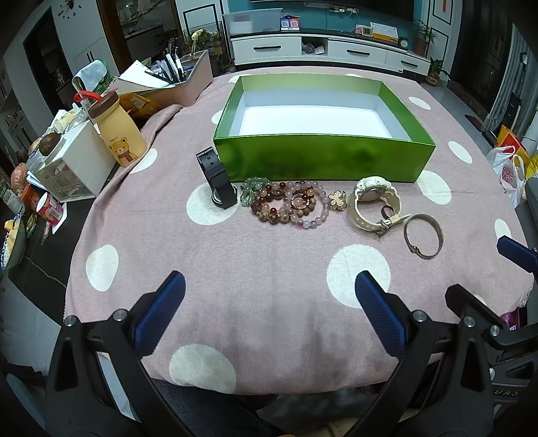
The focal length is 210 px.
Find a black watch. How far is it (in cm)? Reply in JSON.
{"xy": [218, 180], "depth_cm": 21.4}
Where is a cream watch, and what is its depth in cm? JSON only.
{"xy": [375, 205], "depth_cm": 23.5}
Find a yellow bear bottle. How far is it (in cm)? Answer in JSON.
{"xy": [117, 131], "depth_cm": 26.6}
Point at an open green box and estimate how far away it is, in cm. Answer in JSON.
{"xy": [322, 160], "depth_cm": 22.9}
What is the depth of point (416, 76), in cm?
145.1
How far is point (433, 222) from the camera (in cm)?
21.1
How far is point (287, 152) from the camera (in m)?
0.22
